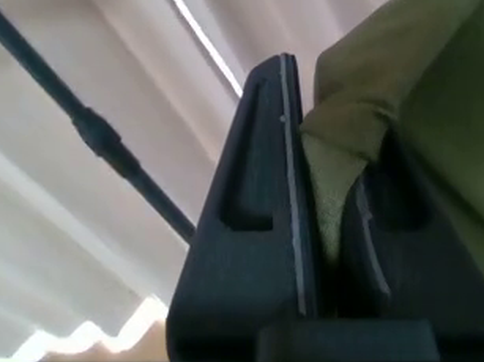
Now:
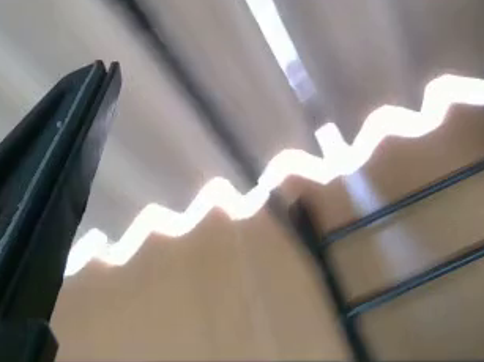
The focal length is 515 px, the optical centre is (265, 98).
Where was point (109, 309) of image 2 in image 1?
out of view
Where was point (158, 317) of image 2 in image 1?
out of view
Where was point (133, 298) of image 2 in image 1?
out of view
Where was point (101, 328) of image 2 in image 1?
out of view
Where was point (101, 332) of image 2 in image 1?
out of view
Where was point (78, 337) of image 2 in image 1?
out of view
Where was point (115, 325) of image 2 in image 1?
out of view
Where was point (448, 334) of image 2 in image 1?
out of view
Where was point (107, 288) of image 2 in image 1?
out of view
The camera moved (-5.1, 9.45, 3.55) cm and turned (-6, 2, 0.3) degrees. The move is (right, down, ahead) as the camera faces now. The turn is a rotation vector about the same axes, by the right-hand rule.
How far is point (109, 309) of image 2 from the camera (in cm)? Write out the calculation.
Match in image 1: out of view, so can't triangulate
Depth by eye ≈ 117.7 cm
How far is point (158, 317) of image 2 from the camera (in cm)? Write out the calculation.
Match in image 1: out of view, so can't triangulate
Depth by eye ≈ 112.4 cm
